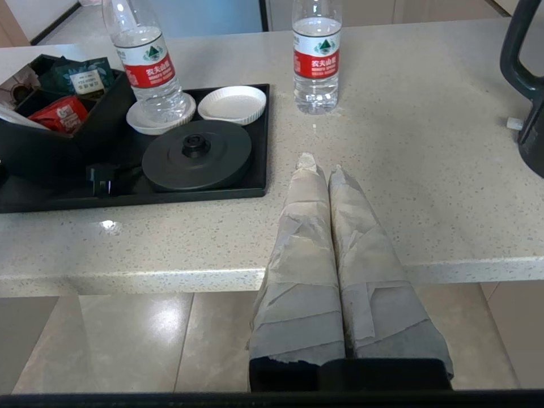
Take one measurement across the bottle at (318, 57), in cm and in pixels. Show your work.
Real span ≈ 5.8 cm
Opposite edges: (294, 57), (339, 57)
Span in the image = 339 - 294 = 45 px
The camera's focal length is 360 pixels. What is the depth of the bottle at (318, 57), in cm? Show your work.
Depth = focal length · real span / span in the image = 360 · 5.8 / 45 = 46.4 cm
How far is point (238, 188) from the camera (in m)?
0.42
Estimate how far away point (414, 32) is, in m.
0.70
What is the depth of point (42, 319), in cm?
120.6
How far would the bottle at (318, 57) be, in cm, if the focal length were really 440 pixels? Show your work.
Depth = focal length · real span / span in the image = 440 · 5.8 / 45 = 56.7 cm
